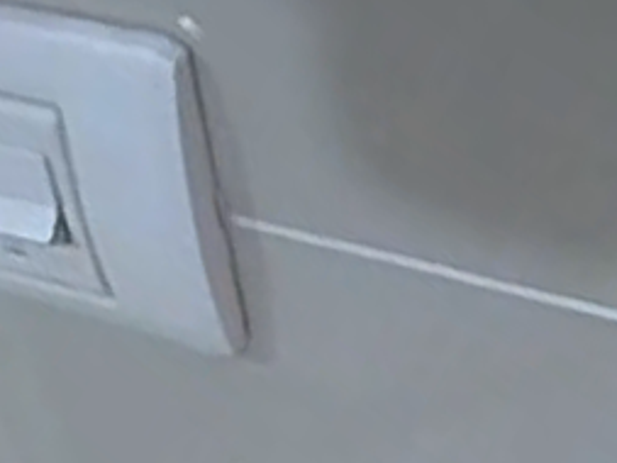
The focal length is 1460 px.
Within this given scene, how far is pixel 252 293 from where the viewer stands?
10.21 inches

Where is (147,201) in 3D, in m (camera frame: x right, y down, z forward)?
(-0.026, -0.005, 0.240)

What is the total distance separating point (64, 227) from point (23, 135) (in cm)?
1.9

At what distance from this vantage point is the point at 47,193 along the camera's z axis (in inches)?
9.73

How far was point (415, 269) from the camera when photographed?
0.237m

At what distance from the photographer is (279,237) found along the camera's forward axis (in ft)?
0.807

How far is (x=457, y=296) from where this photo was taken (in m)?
0.237

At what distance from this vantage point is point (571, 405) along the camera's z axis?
0.823ft

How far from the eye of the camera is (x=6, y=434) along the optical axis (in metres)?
0.343

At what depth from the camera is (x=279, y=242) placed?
0.811 ft

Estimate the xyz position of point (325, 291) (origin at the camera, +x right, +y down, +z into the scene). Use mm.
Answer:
(3, 10, 252)

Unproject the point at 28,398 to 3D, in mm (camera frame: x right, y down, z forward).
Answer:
(-62, 37, 328)

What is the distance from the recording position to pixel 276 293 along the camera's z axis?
258 mm
